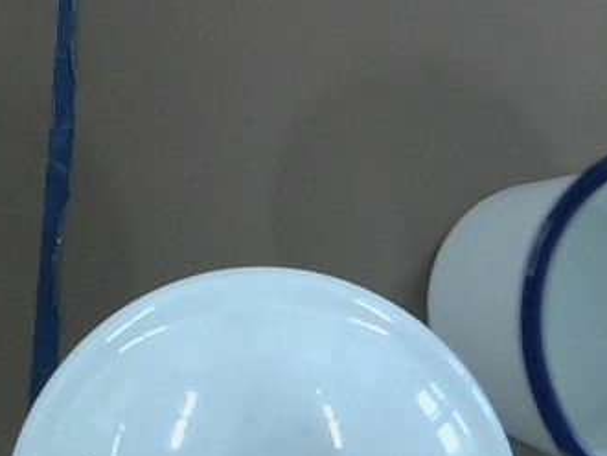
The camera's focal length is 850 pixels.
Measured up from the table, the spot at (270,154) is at zero centimetres.
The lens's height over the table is thirty-three centimetres.
